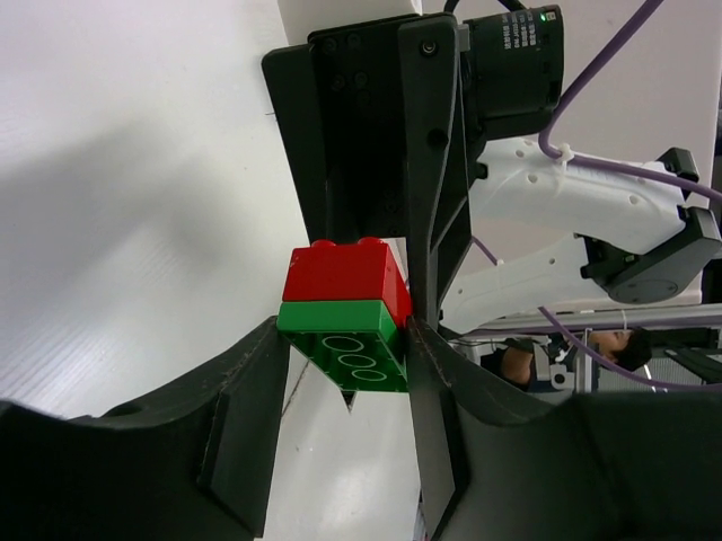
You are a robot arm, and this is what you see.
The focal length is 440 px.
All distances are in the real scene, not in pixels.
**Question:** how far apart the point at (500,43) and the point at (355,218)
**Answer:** 123 millimetres

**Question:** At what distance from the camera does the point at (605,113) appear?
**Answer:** 676 millimetres

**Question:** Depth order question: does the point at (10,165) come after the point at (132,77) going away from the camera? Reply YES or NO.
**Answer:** NO

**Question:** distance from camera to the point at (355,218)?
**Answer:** 218 millimetres

